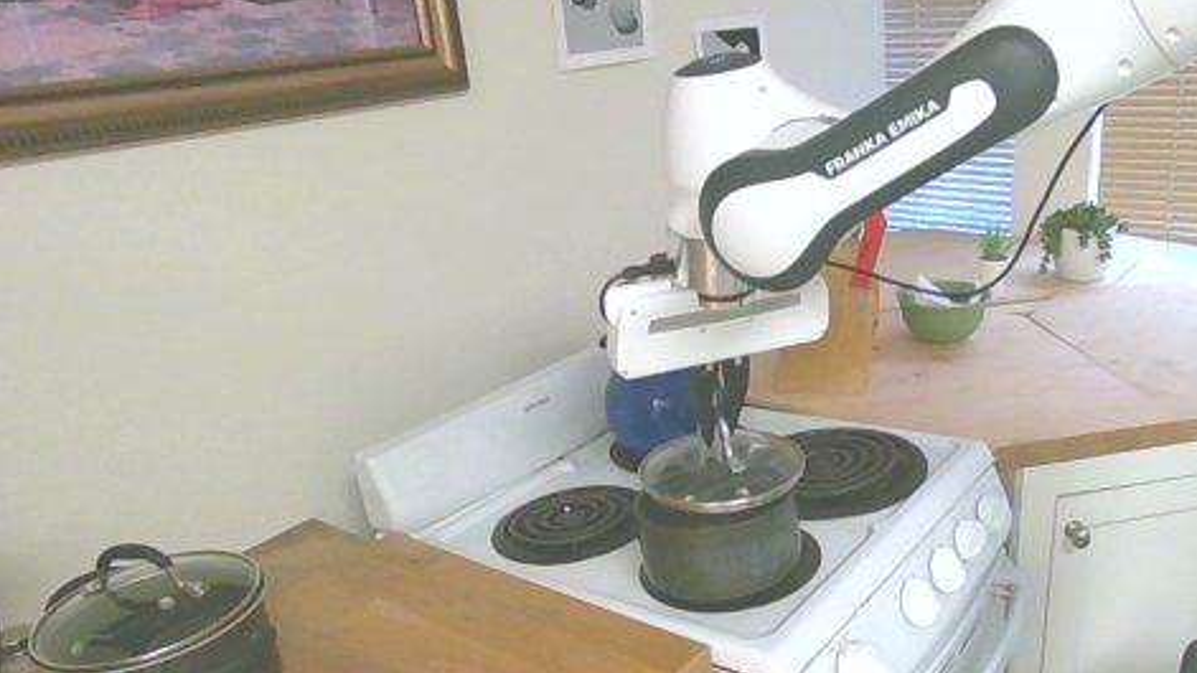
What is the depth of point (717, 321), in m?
0.868
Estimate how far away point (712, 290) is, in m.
0.822
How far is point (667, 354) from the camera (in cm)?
86.3
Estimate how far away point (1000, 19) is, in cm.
59.5
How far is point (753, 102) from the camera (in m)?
0.746
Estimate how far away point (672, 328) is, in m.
0.855
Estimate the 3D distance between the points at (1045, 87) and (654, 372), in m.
0.402
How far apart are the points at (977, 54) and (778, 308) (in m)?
0.331
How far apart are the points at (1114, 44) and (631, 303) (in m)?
0.406
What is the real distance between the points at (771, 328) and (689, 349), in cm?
7.6
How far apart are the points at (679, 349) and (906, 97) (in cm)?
32.2
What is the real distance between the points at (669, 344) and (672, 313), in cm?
2.9
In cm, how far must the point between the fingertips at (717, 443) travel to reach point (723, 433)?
1.5
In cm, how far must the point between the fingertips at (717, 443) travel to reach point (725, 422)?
3.2
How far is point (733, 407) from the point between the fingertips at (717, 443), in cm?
4.7
